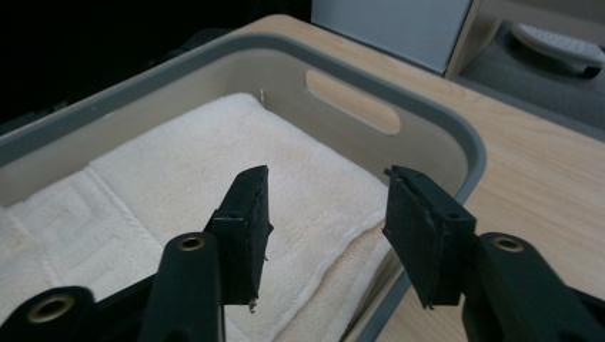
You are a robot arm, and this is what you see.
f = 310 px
**Question:** From where this photo was taken, how far away is the point at (x=394, y=213) (centimeters)?
**Answer:** 9.7 centimetres

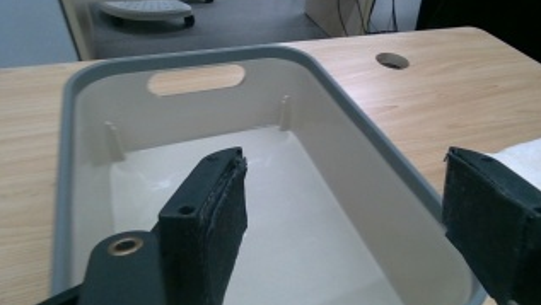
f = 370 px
**Question:** From where this photo was taken, how far away is the point at (x=383, y=24) (centimeters)?
**Answer:** 180.6 centimetres

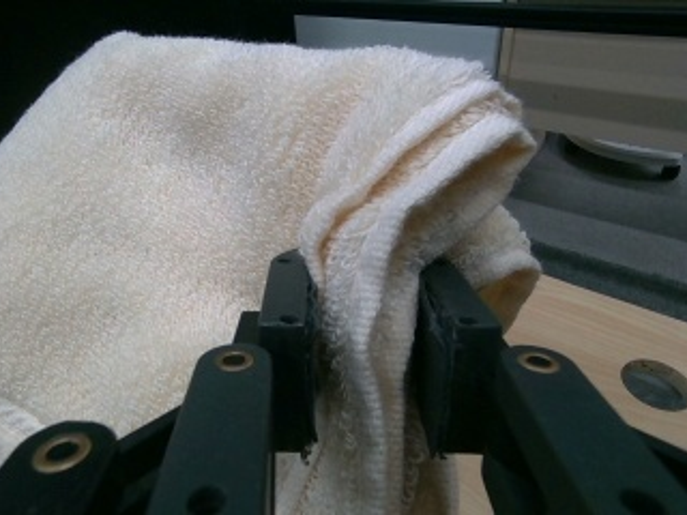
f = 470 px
**Question:** From where this photo was taken, how far away is the point at (x=550, y=207) (centimeters)?
**Answer:** 157.3 centimetres

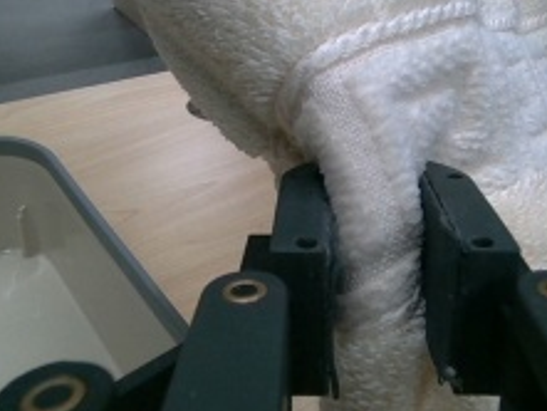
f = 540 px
**Question:** From where this photo was taken, how far away is the point at (x=516, y=305) (centimeters)?
**Answer:** 6.8 centimetres

